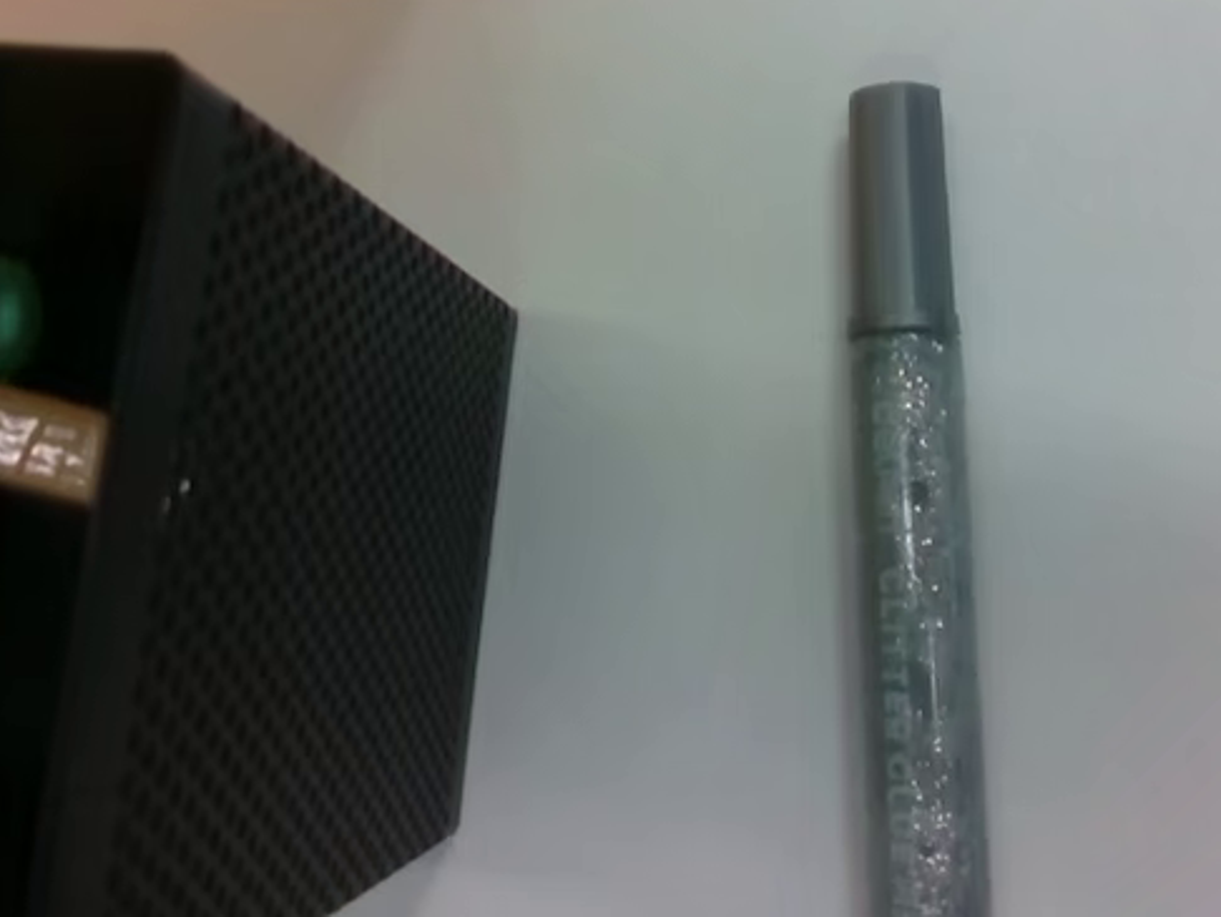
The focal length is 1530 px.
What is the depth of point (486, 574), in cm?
20.3
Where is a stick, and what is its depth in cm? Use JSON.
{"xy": [910, 543], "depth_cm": 18.9}
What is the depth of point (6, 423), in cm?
18.9
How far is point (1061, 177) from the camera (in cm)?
19.9
